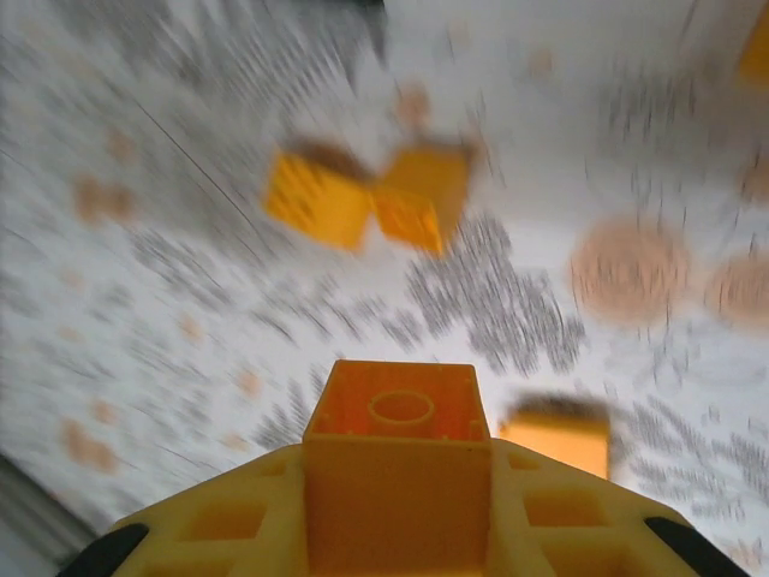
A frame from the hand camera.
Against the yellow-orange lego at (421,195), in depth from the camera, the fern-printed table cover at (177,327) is farther.
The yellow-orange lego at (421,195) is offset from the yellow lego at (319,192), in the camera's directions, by 4.5 centimeters right, 0.8 centimeters down and 3.4 centimeters back.
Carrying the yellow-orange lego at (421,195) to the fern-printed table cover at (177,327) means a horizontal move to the left in the frame.
